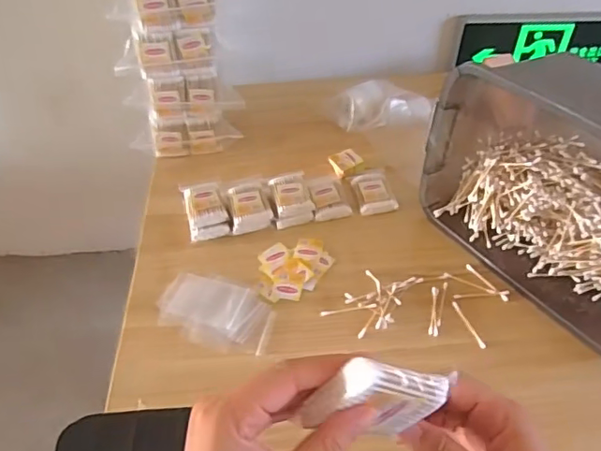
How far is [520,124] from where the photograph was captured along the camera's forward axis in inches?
33.16

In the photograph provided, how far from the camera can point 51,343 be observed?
1.239m

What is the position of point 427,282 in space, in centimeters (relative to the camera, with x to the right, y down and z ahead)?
(17.0, 7.6, 73.1)

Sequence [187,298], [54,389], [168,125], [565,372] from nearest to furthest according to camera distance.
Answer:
1. [565,372]
2. [187,298]
3. [168,125]
4. [54,389]

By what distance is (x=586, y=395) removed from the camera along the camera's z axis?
64.3 centimetres

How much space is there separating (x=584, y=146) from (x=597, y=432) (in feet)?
1.264

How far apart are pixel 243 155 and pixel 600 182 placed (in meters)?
0.554

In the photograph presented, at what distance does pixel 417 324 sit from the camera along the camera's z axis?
69.4cm

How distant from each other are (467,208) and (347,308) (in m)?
0.243

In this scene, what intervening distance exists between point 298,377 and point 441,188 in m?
0.619

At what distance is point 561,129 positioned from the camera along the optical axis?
2.651ft

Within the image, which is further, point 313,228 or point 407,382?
point 313,228

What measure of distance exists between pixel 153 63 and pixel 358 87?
1.155 ft

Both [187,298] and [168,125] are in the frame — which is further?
[168,125]

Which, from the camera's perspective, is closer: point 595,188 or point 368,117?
point 595,188

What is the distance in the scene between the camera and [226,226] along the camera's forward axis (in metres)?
0.801

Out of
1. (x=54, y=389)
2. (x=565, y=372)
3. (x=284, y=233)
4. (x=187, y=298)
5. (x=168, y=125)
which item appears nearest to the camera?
(x=565, y=372)

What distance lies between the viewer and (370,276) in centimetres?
74.7

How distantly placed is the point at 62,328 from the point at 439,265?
92.1 centimetres

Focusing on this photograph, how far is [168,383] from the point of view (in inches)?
25.91

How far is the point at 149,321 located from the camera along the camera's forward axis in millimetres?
710

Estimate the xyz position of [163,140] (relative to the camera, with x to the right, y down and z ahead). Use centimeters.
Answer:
(-23.2, -14.3, 92.1)

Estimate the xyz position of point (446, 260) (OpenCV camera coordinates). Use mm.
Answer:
(202, 49, 756)
